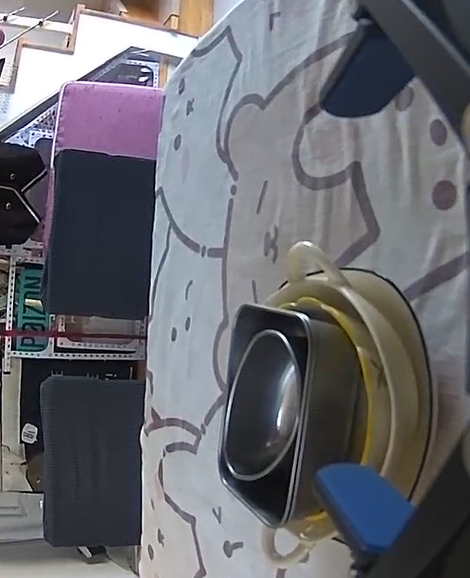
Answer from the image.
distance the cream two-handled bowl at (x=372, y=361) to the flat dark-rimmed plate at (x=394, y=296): 0.04 meters
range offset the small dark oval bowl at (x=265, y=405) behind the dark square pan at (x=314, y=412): 0.08 meters
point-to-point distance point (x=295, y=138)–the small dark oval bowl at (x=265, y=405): 0.25 meters
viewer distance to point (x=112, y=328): 2.26 meters
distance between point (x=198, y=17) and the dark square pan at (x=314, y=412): 2.65 meters
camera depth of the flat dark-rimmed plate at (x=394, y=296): 0.31 meters
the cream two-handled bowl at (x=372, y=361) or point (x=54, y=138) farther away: Point (x=54, y=138)
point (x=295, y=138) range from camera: 0.49 meters
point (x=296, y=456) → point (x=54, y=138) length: 2.12 meters
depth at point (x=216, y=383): 0.61 meters
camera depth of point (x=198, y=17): 2.50 meters
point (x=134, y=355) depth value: 2.33 meters
